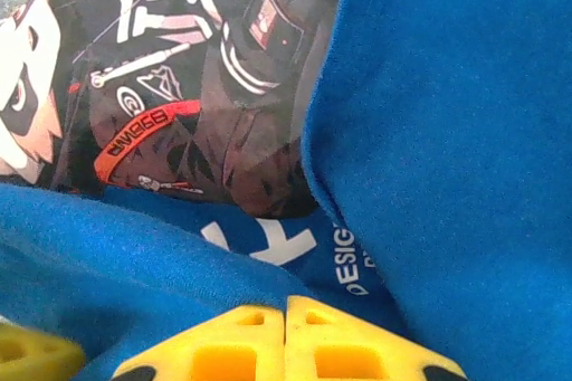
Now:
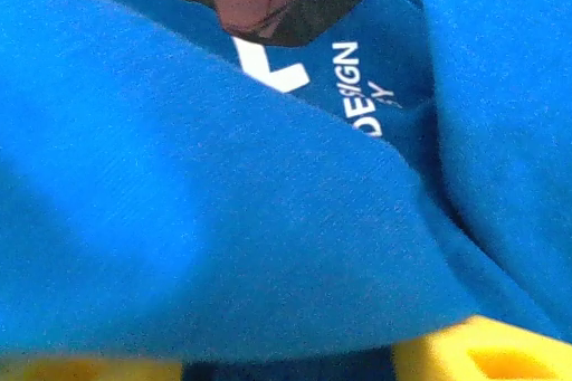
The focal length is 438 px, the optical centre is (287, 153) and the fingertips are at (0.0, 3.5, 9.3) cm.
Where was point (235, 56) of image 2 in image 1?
[262, 231]
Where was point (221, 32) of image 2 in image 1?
[247, 217]
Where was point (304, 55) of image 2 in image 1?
[308, 223]
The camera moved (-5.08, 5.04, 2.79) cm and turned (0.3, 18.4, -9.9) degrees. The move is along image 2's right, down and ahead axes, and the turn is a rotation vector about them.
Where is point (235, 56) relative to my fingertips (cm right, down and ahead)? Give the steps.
Match in image 1: (262, 231)
Lens distortion: small
Without the rotation = (262, 231) rotated by (-0.3, -18.4, 9.9) degrees = (99, 221)
Shift in y = 221 - 56 = 165 px
Pixels from centre = 221 - 153 = 68 px
Depth = (focal length * move down - pixels from centre * move ahead) / shift = (438 * 5.04 - 68 * 2.79) / 165 = (2207.52 - 189.72) / 165 = 2017.8 / 165 = 12.2 cm
Right of the camera = (x - centre x) * depth / focal length = (235 - 287) * 12.2 / 438 = -1.4 cm
Down from the camera = (y - centre y) * depth / focal length = (56 - 153) * 12.2 / 438 = -2.7 cm
From the fingertips = (right, down, depth) - fingertips = (-1.4, -2.7, 12.2) - (0.0, 3.5, 9.3) = (-1.4, -6.2, 2.9) cm
Is that point where the fingertips would close? no
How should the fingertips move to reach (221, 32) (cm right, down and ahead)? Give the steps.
Match in image 1: (247, 217)
Lens distortion: small
Without the rotation = (247, 217) rotated by (-0.3, -18.4, 9.9) degrees = (84, 204)
Shift in y = 204 - 32 = 172 px
Pixels from centre = 204 - 153 = 51 px
Depth = (focal length * move down - pixels from centre * move ahead) / shift = (438 * 5.04 - 51 * 2.79) / 172 = (2207.52 - 142.29) / 172 = 2065.23 / 172 = 12.0 cm
Right of the camera = (x - centre x) * depth / focal length = (221 - 287) * 12.0 / 438 = -1.8 cm
Down from the camera = (y - centre y) * depth / focal length = (32 - 153) * 12.0 / 438 = -3.3 cm
From the fingertips = (right, down, depth) - fingertips = (-1.8, -3.3, 12.0) - (0.0, 3.5, 9.3) = (-1.8, -6.8, 2.7) cm
Is that point where the fingertips would close? no
